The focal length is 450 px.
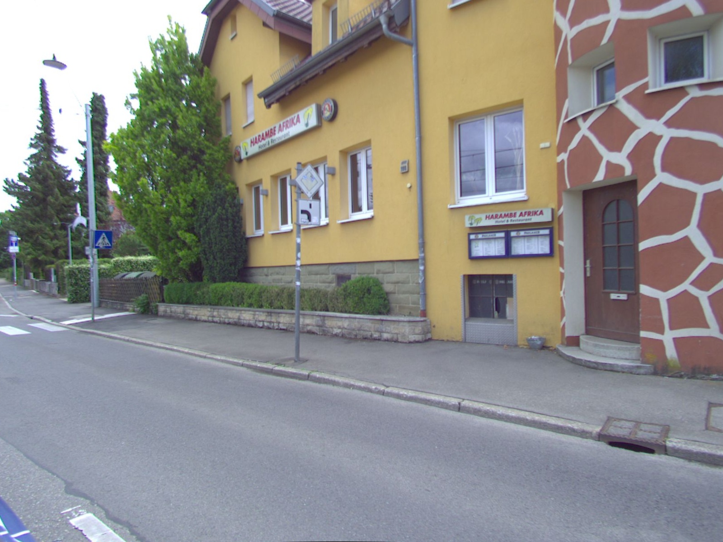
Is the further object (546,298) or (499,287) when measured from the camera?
(499,287)

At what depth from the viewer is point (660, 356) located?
573 centimetres

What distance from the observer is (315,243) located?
36.6 ft

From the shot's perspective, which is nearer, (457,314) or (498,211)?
(498,211)

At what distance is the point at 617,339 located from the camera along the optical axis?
6523 millimetres

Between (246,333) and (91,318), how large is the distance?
22.6ft

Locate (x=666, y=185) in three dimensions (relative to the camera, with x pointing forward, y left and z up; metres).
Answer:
(5.63, -3.69, 1.01)

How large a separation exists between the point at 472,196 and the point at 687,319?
3.81 m

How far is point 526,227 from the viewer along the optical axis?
7.49m

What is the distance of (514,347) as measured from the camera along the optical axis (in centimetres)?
755

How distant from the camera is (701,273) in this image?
5.48m

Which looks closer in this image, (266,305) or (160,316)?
(266,305)

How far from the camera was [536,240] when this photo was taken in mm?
7416

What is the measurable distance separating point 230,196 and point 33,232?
2764cm

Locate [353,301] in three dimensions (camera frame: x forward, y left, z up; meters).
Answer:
(9.43, 0.19, -0.63)

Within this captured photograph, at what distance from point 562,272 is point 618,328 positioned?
1.13 meters

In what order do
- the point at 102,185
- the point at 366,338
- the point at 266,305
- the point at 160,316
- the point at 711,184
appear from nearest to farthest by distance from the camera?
the point at 711,184 → the point at 366,338 → the point at 266,305 → the point at 160,316 → the point at 102,185

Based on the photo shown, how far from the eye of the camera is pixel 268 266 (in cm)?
1310

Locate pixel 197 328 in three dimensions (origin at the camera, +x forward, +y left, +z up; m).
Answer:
(11.75, 4.34, -1.48)

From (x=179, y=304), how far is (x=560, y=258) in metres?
11.4

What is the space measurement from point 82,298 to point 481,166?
74.5 feet

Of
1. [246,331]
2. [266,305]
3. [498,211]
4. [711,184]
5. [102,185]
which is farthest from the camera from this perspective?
[102,185]

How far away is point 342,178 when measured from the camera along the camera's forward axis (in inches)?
411
